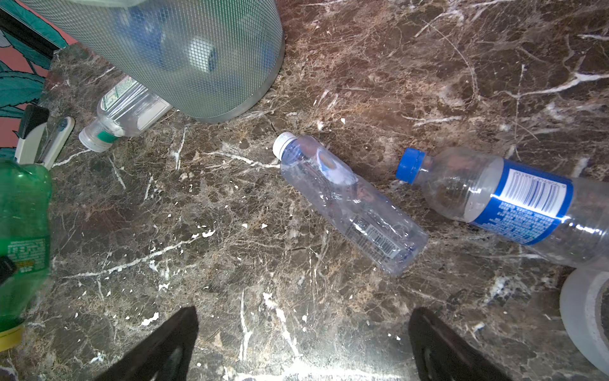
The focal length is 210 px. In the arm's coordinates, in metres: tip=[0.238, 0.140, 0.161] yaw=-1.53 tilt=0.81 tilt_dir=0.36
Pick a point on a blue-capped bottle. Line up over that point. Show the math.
Blue-capped bottle: pixel (546, 210)
Spot straight below the gripper: (344, 287)
Error right in the picture: about 0.152 m
Error up in the picture: about 0.056 m
Picture right, in the arm's axes = (cos(yaw), sin(yaw)) = (cos(-1.53), sin(-1.53)) = (0.041, -0.999)
Picture up, in the arm's axes = (-sin(yaw), cos(yaw)) = (0.999, 0.041)
Move = error right * picture right + error up * picture up = 0.152 * (0.041, -0.999) + 0.056 * (0.999, 0.041) = (0.062, -0.150) m
Goal = tip + move = (0.238, 0.140) + (0.062, -0.150) = (0.300, -0.010) m
Length of the move = sqrt(0.062^2 + (-0.150)^2) = 0.162 m
Already lined up (within 0.02 m)? 0.162 >= 0.02, so no
